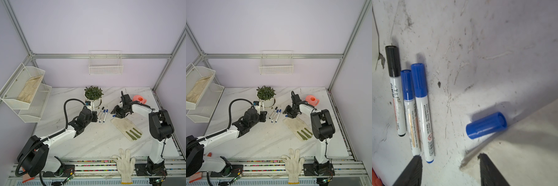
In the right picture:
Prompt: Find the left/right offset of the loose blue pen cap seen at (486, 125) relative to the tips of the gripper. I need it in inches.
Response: right: 1.3 in

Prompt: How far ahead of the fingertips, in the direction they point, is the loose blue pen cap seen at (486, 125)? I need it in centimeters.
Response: 1.7 cm

